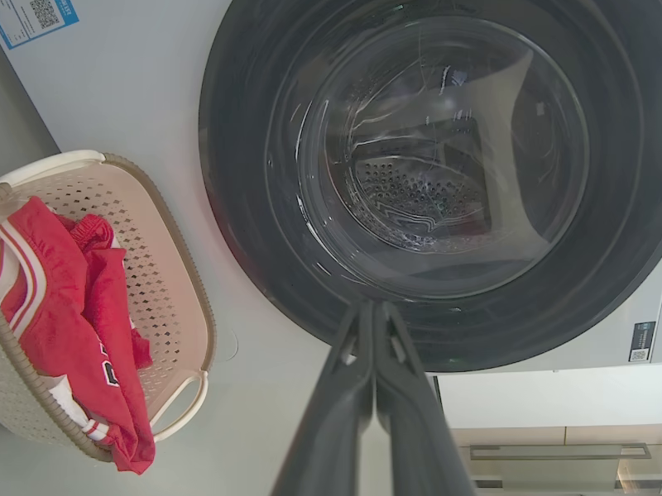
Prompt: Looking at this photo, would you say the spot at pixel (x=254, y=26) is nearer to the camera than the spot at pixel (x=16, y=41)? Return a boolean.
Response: True

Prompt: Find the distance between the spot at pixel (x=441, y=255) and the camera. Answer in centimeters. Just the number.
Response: 46.2

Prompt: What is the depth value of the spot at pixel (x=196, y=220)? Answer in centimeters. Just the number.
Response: 48.3

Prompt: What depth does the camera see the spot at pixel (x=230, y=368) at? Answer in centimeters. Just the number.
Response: 61.4

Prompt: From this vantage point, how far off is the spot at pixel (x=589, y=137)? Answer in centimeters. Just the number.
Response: 35.2

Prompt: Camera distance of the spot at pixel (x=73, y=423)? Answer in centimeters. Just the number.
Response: 32.2

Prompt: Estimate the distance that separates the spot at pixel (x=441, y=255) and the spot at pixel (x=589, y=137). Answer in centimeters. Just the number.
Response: 19.1

